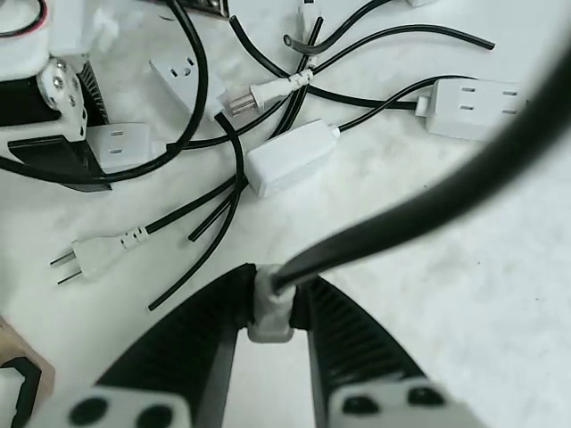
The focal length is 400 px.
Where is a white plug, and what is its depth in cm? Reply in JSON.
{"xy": [267, 313], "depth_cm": 12.3}
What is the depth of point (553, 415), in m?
0.193
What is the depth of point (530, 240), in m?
0.219
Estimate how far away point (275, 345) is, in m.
0.208
